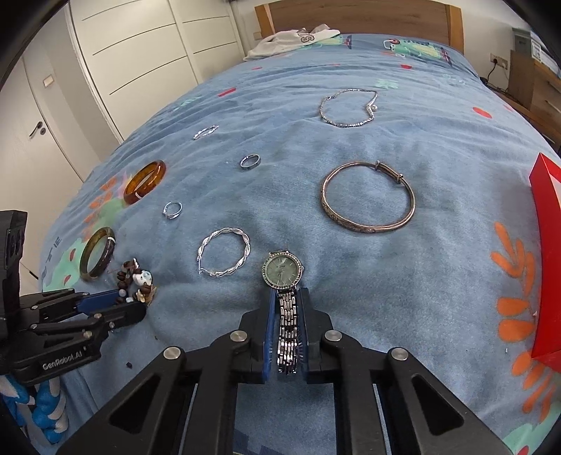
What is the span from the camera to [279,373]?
0.09 m

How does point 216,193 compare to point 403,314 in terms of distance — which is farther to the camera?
point 216,193

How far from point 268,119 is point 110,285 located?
26.1 cm

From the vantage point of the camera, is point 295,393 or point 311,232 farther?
point 311,232

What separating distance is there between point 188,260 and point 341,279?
10.8 cm

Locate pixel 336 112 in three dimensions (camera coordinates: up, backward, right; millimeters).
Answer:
(153, -225, 62)

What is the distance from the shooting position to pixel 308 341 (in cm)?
7.4

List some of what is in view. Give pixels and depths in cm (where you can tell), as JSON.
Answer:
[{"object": "twisted silver hoop", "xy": [224, 256]}, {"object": "wristwatch", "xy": [283, 275], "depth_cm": 12.4}]

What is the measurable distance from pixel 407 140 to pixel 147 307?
270 mm

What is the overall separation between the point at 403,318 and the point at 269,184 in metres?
0.14

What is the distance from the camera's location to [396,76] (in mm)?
344

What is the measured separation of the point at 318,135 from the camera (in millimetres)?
196

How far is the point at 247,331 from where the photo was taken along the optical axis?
8.1 centimetres

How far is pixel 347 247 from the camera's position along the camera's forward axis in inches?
4.87

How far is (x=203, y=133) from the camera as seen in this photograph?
0.28m

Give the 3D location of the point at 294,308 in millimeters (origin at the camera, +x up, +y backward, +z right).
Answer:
(-36, -110, 5)

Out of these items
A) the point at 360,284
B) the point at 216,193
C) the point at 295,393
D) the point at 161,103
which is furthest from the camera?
the point at 161,103

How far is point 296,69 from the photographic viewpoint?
45.7 cm
